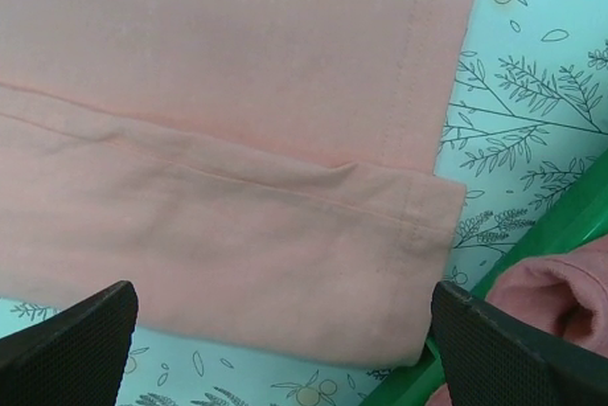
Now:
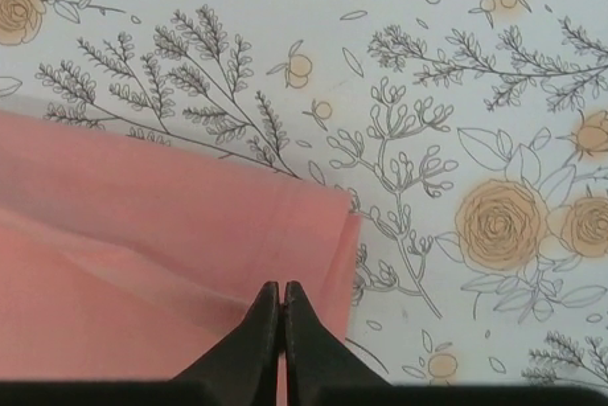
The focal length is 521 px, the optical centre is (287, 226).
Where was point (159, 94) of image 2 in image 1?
out of view
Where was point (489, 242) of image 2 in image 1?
out of view
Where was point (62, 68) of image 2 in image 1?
out of view
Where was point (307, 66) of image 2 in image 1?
out of view
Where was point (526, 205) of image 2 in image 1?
out of view
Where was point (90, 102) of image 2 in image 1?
out of view
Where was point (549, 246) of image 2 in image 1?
out of view
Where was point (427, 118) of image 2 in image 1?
out of view
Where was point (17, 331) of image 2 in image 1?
out of view
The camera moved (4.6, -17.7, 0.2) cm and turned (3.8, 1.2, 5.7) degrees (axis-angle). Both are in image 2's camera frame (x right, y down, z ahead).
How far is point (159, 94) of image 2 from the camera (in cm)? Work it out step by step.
In image 1: out of view, so can't triangulate
Depth by eye ≈ 21.1 cm
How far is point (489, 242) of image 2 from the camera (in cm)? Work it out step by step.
In image 1: out of view, so can't triangulate
Depth by eye ≈ 22.1 cm
